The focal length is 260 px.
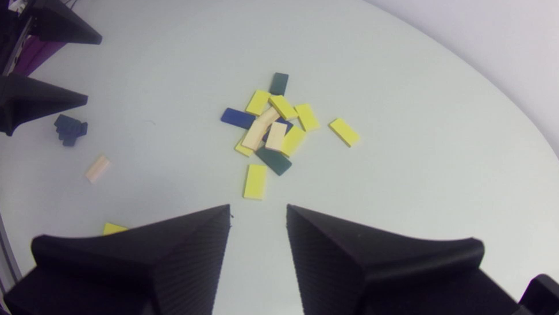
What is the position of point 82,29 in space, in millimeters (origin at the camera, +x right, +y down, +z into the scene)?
(-180, -116, 169)

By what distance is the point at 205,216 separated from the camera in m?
0.103

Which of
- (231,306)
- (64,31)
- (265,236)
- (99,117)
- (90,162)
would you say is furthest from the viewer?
(99,117)

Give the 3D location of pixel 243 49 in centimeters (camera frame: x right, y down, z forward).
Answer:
(-5.9, -18.1, 41.6)

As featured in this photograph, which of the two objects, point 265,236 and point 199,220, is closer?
point 199,220

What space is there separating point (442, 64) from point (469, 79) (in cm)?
7.6

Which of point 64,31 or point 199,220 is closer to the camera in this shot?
point 199,220

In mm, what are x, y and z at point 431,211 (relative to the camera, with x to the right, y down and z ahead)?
(200, 73, 301)

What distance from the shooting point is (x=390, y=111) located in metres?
0.373

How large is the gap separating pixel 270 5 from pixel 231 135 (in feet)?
1.109

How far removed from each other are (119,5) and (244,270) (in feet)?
2.242

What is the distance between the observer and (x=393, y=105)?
37.9 cm

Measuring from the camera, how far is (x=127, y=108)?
1.137 ft

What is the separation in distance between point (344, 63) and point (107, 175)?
1.321 feet

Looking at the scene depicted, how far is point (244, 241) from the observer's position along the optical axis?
273 mm

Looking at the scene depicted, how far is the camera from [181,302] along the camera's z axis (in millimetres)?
67

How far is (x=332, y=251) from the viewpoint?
7.0 cm

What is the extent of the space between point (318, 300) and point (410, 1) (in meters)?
0.645

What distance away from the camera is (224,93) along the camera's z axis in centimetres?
36.8

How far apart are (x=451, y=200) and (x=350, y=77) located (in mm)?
246

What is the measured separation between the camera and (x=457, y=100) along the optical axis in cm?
40.3

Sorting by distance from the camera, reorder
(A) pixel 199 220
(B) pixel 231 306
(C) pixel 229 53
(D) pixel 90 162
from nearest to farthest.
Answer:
1. (A) pixel 199 220
2. (B) pixel 231 306
3. (D) pixel 90 162
4. (C) pixel 229 53

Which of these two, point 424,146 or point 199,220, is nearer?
point 199,220
